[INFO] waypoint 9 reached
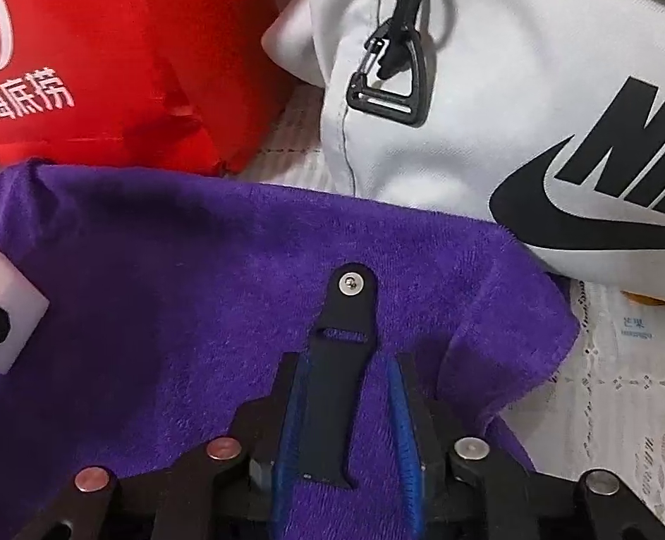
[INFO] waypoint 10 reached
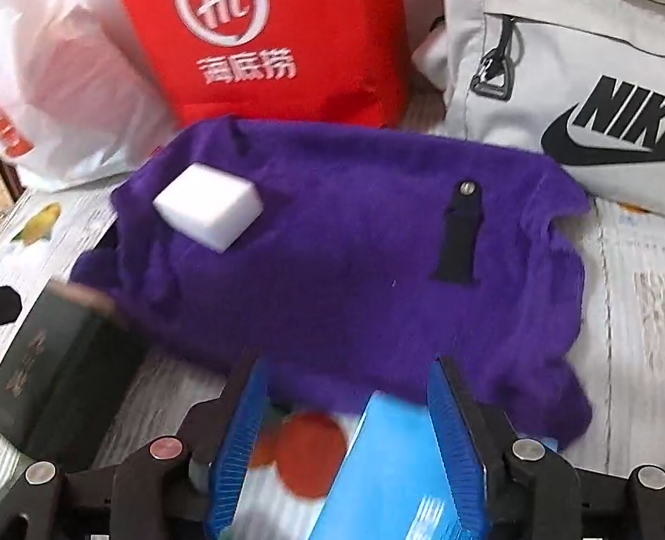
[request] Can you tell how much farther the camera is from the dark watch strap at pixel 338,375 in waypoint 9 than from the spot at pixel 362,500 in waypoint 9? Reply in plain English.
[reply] Looks like 26 mm.
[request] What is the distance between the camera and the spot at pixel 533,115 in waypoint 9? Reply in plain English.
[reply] I'd estimate 122 mm.
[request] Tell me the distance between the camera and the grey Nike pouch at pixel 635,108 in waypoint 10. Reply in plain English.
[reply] It's about 227 mm away.
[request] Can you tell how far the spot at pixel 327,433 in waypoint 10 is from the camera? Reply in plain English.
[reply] The depth is 237 mm.
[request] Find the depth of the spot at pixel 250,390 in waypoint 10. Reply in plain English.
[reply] Close to 105 mm.
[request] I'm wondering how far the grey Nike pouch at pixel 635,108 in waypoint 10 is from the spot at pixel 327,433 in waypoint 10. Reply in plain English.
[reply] About 291 mm apart.
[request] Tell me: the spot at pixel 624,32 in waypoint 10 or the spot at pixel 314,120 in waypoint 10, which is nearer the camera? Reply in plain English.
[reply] The closer one is the spot at pixel 624,32 in waypoint 10.
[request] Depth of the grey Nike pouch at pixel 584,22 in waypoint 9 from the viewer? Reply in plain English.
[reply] Approximately 99 mm.
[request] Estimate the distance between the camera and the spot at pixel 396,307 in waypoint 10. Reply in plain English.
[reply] Close to 273 mm.
